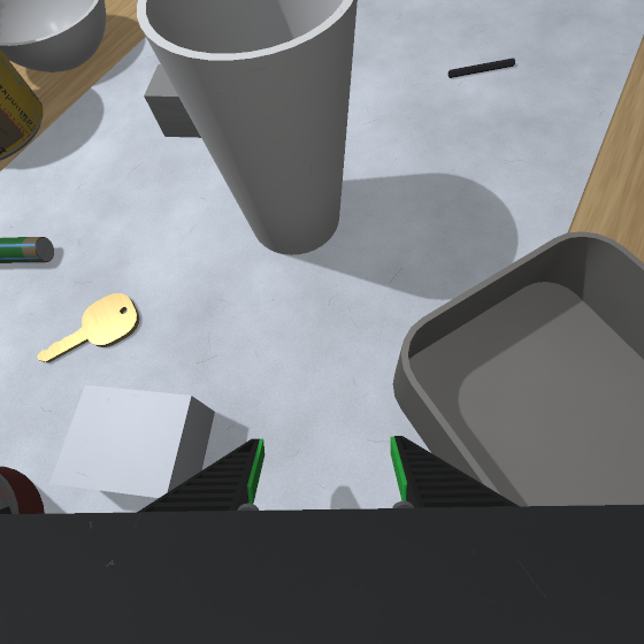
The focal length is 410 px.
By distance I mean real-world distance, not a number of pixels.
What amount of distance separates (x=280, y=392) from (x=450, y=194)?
14.6 centimetres

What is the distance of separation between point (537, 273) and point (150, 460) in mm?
185

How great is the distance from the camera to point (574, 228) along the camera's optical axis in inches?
8.57

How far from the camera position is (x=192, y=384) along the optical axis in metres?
0.196

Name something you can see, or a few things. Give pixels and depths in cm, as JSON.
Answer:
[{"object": "cup", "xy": [266, 102], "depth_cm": 13.0}, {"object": "bowl", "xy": [45, 22], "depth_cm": 32.0}, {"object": "block", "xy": [133, 442], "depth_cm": 15.7}, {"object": "battery", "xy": [25, 250], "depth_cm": 22.3}, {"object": "tray", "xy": [537, 376], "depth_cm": 18.2}, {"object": "key", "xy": [99, 327], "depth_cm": 21.0}]

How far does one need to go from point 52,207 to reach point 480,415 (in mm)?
270

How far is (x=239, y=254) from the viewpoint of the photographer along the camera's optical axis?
0.226 meters

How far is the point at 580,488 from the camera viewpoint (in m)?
0.162

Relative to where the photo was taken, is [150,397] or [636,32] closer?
[150,397]

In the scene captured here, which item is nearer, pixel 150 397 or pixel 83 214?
pixel 150 397

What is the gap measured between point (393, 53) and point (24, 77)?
0.915ft

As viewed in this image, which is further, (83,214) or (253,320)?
(83,214)

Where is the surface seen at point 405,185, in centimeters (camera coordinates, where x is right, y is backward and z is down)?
(4.8, -23.7, -7.9)

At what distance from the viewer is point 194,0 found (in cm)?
15.2

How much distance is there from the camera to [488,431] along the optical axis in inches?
6.84

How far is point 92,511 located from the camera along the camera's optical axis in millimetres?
176

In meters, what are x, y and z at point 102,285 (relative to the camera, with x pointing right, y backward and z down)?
(-0.120, -0.224, -0.020)

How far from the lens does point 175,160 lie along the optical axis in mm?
260
